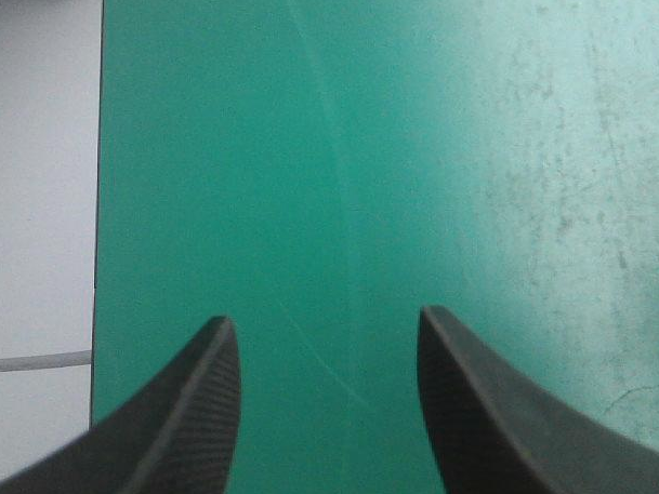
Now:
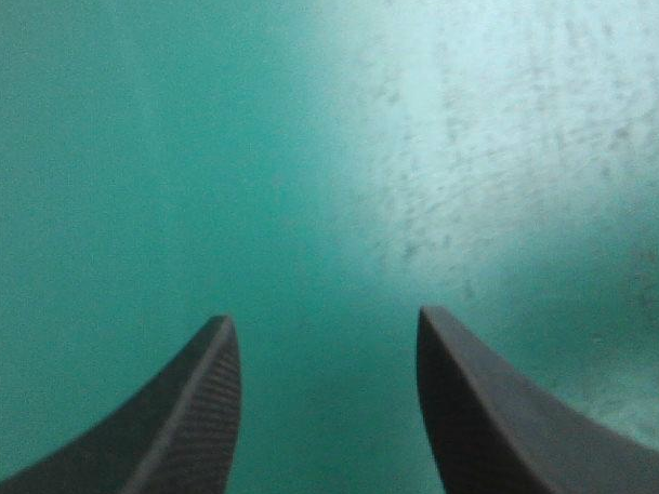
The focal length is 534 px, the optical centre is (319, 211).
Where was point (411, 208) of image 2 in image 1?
[566, 187]
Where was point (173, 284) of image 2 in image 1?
[348, 250]
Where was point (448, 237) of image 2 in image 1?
[602, 213]
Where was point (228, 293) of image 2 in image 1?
[396, 258]
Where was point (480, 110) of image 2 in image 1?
[631, 102]
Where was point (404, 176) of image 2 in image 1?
[558, 159]
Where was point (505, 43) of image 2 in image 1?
[654, 44]
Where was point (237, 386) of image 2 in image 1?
on the gripper
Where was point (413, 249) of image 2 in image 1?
[568, 223]
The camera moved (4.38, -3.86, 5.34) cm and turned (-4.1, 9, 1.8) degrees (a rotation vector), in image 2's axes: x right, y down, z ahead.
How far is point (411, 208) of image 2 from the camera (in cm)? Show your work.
Same point in image 1: (566, 187)
Lens distortion: small
Without the rotation = (566, 187) rotated by (4.1, -9, -1.8) degrees = (470, 145)
Parallax in y = 145 − 208 = -63 px
Pixels from centre = 145 − 211 = -66 px
Depth = (focal length × move down − pixels from centre × move ahead) ÷ parallax = (534 × (-3.86) − (-66) × 5.34) ÷ (-63) = (-2061.24 − (-352.44)) ÷ (-63) = -1708.8 ÷ (-63) = 27.1 cm
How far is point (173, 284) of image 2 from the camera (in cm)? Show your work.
Same point in image 1: (348, 250)
Lens distortion: small
Without the rotation = (348, 250) rotated by (4.1, -9, -1.8) degrees = (265, 212)
Parallax in x = 265 − 173 = 92 px
Pixels from centre = 265 − 319 = -54 px
Depth = (focal length × move right − pixels from centre × move ahead) ÷ parallax = (534 × 4.38 − (-54) × 5.34) ÷ 92 = (2338.92 − (-288.36)) ÷ 92 = 2627.28 ÷ 92 = 28.6 cm
